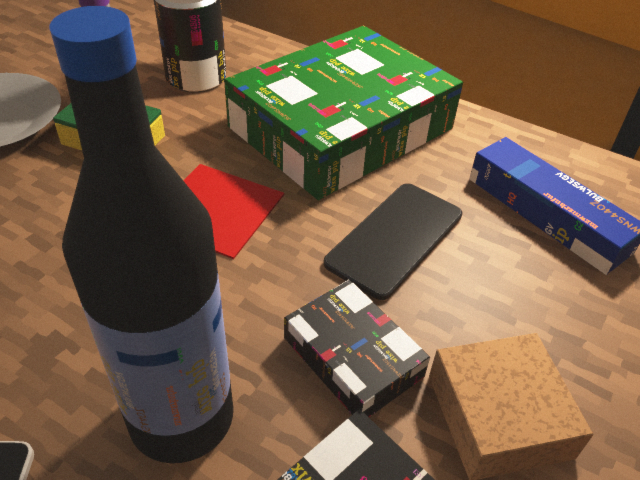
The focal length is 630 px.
[request] From where this photo was taken, how far away is the spot at (304, 429)?
[reply] ~456 mm
[request] closest to cam between the phone seen at (393, 240) and the box seen at (355, 348)?
[reply] the box
[request] Report the depth value at the spot at (217, 387).
[reply] ~403 mm
[request] Tell me if the spot at (231, 303) is nearer to the camera than 1000 mm.
[reply] yes
[request] Would you say the spot at (528, 446) sits under 900 mm away from the camera?
[reply] yes
[request] Work out how far the spot at (625, 258) is from the camera's viewpoint.
[reply] ~582 mm
[request] quick q: the spot at (165, 371) farther from cam than the spot at (503, 252)?
[reply] no
